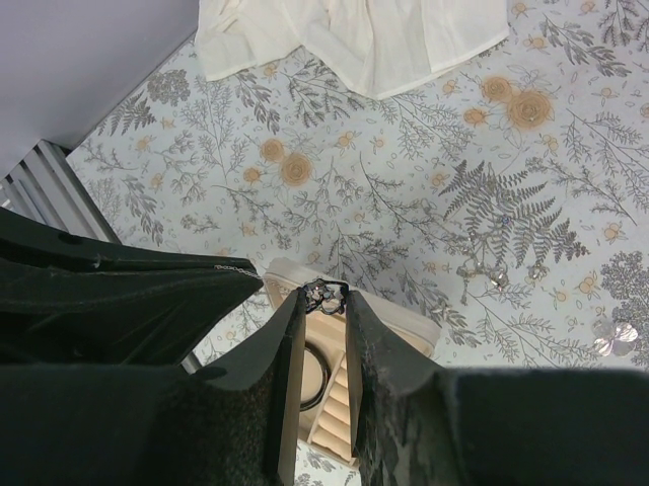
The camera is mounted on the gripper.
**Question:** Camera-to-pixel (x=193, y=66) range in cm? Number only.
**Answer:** 52.0

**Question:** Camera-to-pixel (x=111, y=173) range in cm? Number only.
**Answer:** 52.7

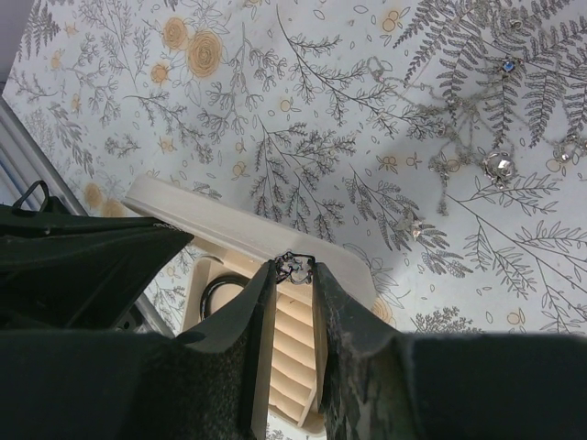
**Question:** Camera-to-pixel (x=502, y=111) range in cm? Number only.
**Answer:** 22.1

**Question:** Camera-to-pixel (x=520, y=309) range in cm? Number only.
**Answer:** 22.9

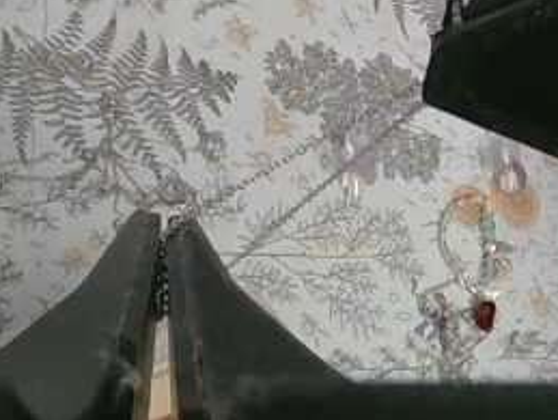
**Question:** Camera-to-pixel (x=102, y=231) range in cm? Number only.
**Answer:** 41.4

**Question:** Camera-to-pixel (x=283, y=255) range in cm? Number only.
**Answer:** 46.4

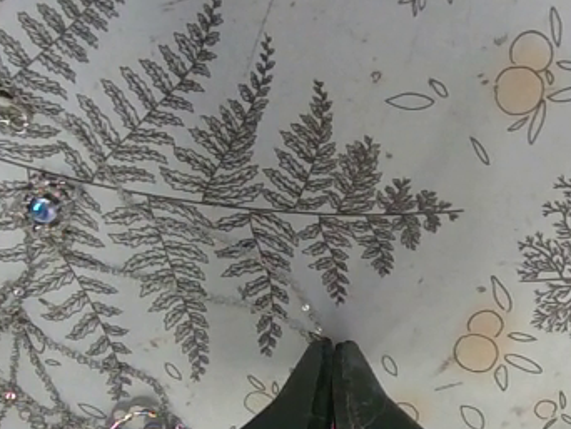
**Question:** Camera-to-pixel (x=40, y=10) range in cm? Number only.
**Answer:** 13.0

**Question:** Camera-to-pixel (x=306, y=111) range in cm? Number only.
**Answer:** 13.3

